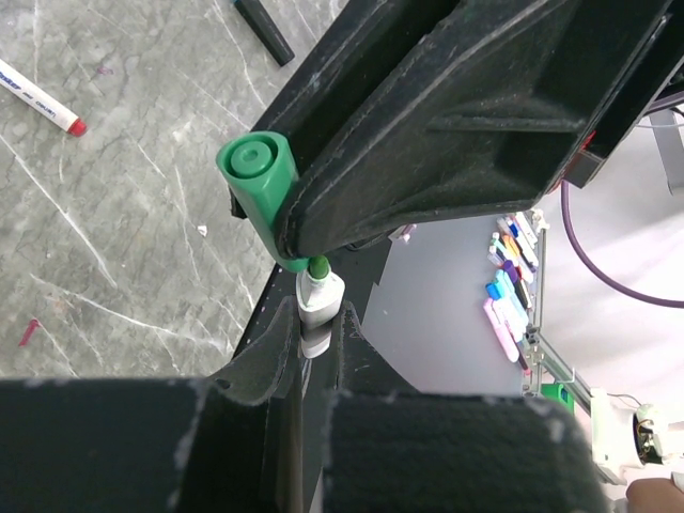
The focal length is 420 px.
the surface at (476, 319) depth from viewpoint (inches):
25
additional distance the surface at (603, 328) beyond the surface at (275, 478) (inches):
49
Distance (the surface at (603, 328), the surface at (275, 478)) (inches):
59
the surface at (263, 100) depth (from camera) (inches):
16
the surface at (56, 224) camera distance (inches):
11
measured distance the surface at (90, 257) to the surface at (263, 100) (inches):
9
farther one between the surface at (319, 108) and the surface at (90, 257):
surface at (90, 257)
